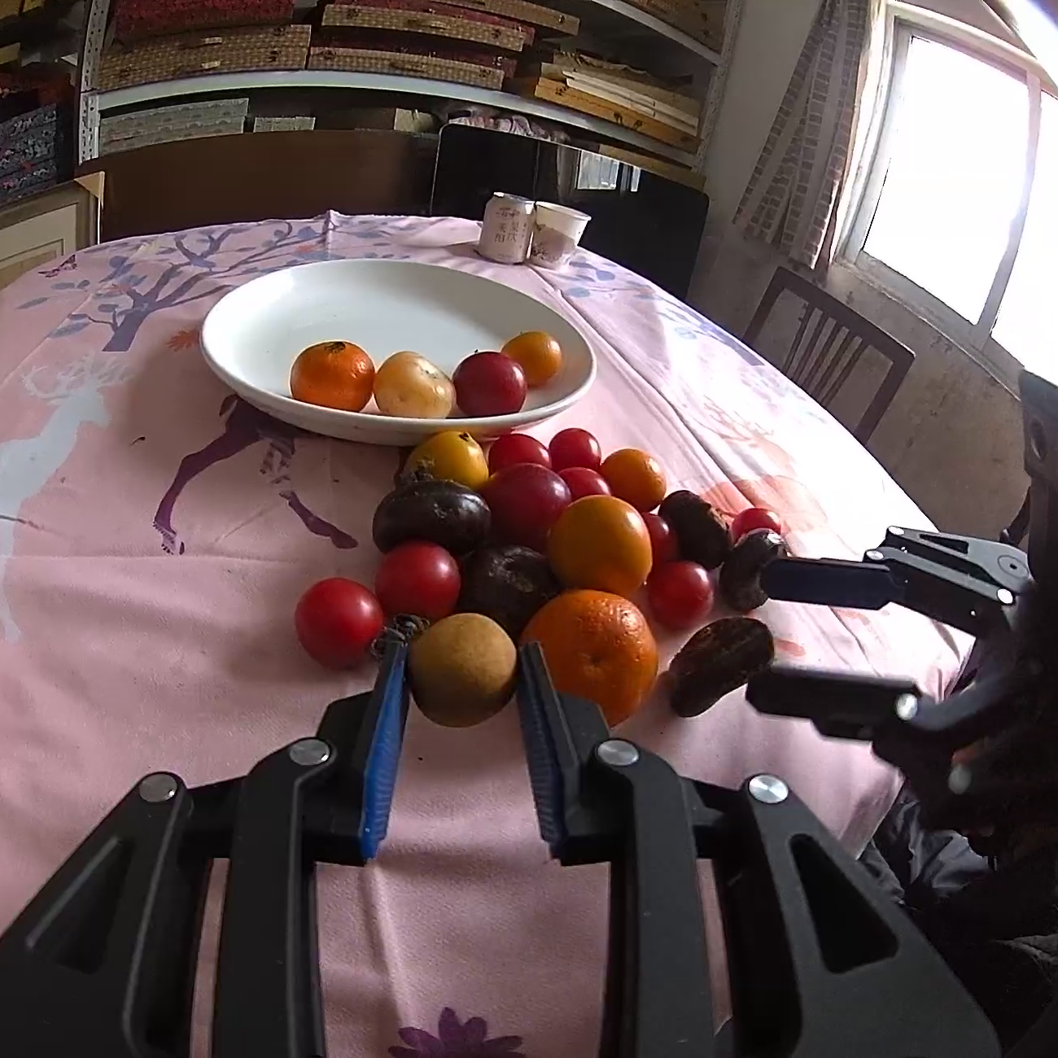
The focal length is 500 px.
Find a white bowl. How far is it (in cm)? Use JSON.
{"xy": [273, 326], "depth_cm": 31.7}
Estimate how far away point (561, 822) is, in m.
0.068
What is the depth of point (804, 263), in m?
1.053
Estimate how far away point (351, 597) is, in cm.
16.0
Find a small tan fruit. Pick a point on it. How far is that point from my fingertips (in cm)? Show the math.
Where the fingertips would meet: at (460, 667), depth ≈ 13.1 cm
Small tan fruit: at (461, 669), depth ≈ 11.0 cm
Ahead = object depth − fingertip depth = 11.0 − 13.1 = -2.1 cm
Right of the fingertips ≈ 0.0 cm
Down from the fingertips ≈ -0.5 cm
Total distance = √(ahead² + right² + down²) = √((-2.1)² + 0.0² + (-0.5)²) = 2.2 cm
